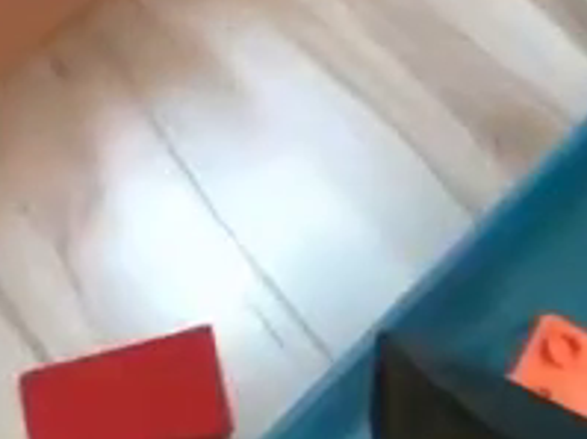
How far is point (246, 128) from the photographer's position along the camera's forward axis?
0.309 m

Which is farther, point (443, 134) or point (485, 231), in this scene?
point (443, 134)

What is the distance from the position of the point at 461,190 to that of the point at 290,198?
0.168ft

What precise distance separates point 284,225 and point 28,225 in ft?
0.264

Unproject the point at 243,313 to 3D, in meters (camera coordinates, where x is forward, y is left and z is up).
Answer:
(0.294, 0.016, -0.029)

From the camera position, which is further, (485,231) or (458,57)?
(458,57)

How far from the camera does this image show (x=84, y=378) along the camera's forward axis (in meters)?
0.279

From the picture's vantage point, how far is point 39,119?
304 millimetres

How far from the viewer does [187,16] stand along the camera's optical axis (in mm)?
318

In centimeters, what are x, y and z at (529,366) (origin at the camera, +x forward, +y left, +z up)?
(26.9, -5.9, -3.8)

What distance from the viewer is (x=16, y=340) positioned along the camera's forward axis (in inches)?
11.22

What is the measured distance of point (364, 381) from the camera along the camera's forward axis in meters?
0.244

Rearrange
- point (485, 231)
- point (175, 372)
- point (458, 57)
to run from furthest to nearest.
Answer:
point (458, 57)
point (175, 372)
point (485, 231)

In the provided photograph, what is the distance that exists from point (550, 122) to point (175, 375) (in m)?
0.140

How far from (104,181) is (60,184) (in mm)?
14

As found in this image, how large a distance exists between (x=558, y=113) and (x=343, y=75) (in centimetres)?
6.5

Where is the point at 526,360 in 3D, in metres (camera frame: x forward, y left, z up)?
(0.269, -0.058, -0.037)

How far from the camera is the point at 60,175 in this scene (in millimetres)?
300

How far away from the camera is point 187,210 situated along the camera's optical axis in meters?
0.301

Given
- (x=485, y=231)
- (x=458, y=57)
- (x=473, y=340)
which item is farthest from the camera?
(x=458, y=57)

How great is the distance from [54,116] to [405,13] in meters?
0.118

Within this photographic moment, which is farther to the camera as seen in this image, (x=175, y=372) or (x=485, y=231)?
(x=175, y=372)

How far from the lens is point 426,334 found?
28.5 cm
